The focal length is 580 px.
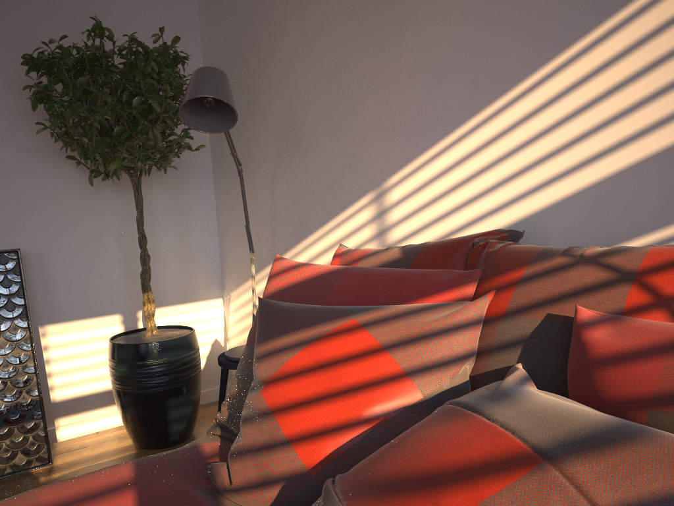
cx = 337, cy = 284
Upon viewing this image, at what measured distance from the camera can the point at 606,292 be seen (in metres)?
1.18

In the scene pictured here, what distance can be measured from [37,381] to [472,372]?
2234mm

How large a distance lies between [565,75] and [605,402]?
98 centimetres

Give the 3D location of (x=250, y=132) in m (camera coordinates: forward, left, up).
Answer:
(2.98, 0.44, 0.78)

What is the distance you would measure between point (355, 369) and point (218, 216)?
93.3 inches

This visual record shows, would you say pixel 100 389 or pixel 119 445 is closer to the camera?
pixel 119 445

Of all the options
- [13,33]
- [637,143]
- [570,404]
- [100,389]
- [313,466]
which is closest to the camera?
[570,404]

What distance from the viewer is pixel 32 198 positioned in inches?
113

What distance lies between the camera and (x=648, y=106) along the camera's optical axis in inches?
54.5

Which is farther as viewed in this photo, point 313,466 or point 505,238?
point 505,238

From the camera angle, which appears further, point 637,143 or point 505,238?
point 505,238

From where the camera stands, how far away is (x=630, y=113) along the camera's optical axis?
1422mm

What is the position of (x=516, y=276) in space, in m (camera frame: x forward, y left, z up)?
(1.37, -0.42, 0.02)

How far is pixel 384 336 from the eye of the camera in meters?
1.29

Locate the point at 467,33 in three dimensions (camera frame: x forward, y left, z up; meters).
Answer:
(1.79, -0.40, 0.77)

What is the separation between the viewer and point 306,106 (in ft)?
8.34

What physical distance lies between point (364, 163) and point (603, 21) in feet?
3.31

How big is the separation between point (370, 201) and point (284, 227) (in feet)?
2.23

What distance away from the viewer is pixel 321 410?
1.21 m

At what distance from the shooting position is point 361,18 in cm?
218

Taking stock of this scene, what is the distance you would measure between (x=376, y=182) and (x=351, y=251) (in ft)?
1.10

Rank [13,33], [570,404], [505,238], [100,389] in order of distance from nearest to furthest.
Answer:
[570,404]
[505,238]
[13,33]
[100,389]

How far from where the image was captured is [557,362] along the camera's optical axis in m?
1.16
